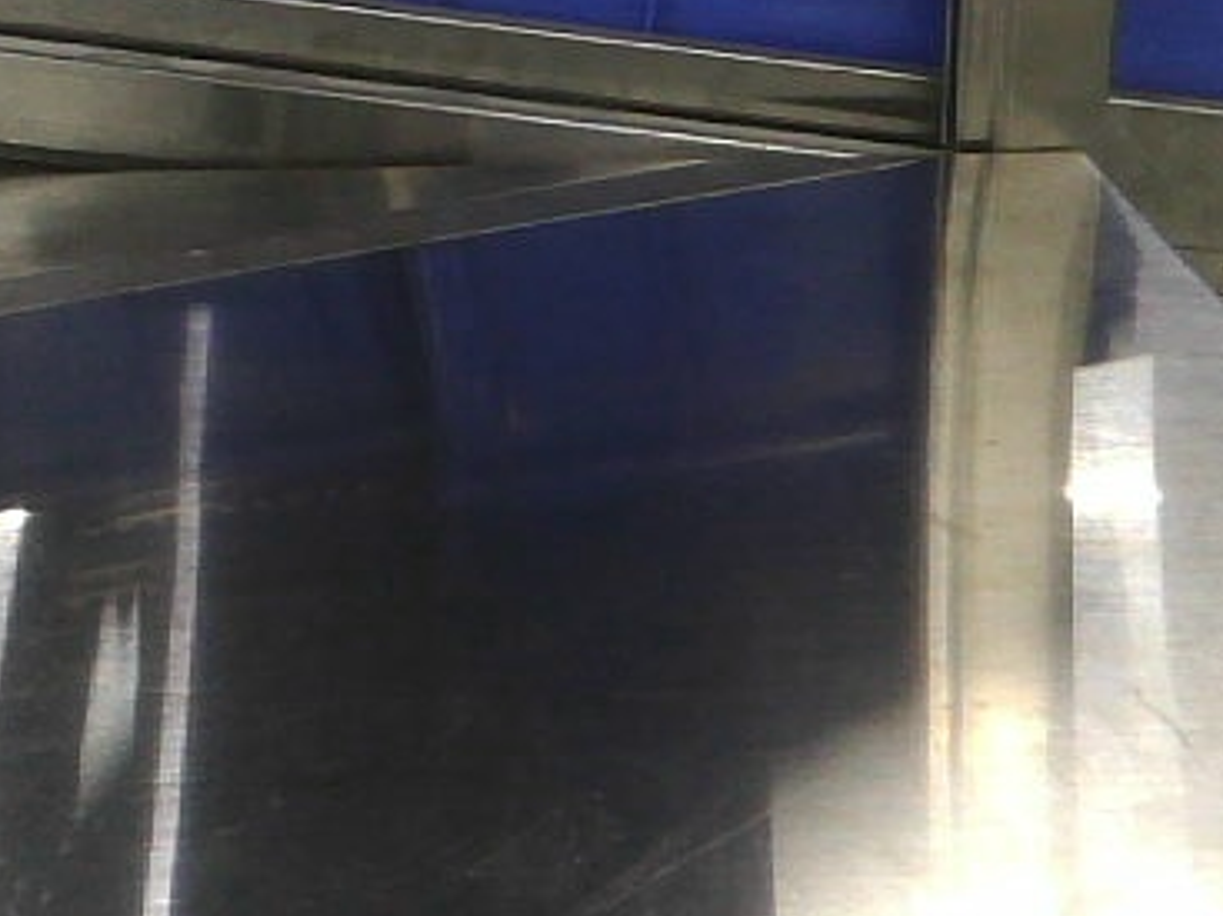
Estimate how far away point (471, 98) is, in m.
0.745
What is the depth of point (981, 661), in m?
0.343
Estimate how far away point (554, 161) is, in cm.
72.2
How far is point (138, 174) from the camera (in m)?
0.707
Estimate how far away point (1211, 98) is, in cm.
78.2
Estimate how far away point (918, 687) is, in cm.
33.7
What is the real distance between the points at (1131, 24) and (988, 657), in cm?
51.6
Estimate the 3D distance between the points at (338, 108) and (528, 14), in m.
0.106
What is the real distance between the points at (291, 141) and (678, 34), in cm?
18.5
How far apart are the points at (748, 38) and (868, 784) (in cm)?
53.0
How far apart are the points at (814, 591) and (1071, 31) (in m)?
0.398
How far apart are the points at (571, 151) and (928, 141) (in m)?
0.163
